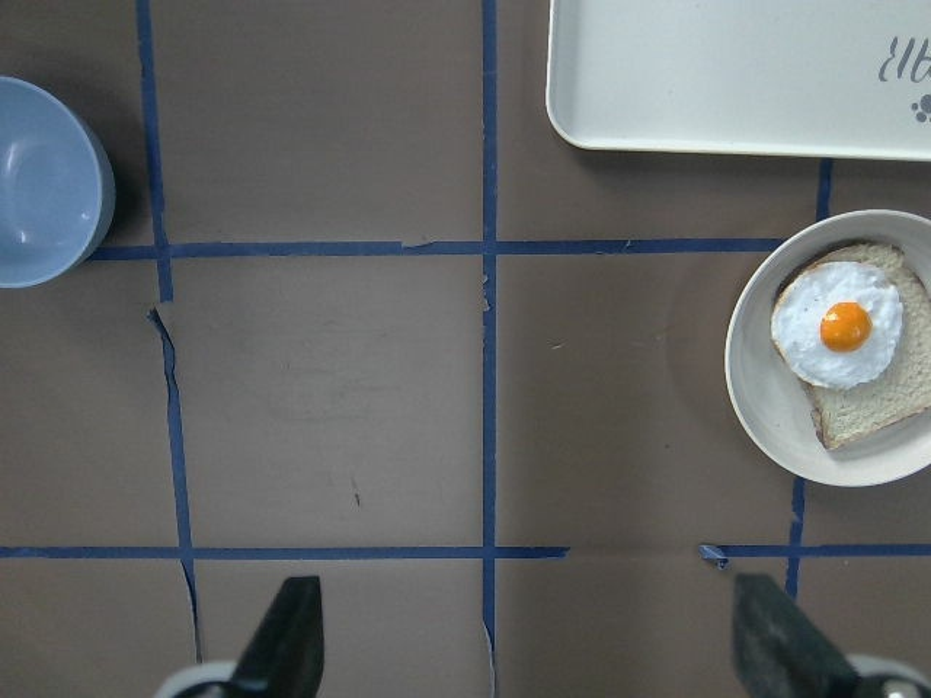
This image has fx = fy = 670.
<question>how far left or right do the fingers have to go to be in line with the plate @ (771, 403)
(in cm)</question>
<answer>21 centimetres right</answer>
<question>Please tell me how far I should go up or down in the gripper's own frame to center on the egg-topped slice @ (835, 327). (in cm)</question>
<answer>4 centimetres up</answer>
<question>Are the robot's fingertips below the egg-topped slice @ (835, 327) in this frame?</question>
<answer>Yes</answer>
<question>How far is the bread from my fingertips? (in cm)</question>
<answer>~43 centimetres</answer>
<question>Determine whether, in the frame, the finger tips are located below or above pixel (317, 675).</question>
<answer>Above</answer>
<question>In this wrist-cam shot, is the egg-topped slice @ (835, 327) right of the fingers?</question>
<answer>Yes</answer>
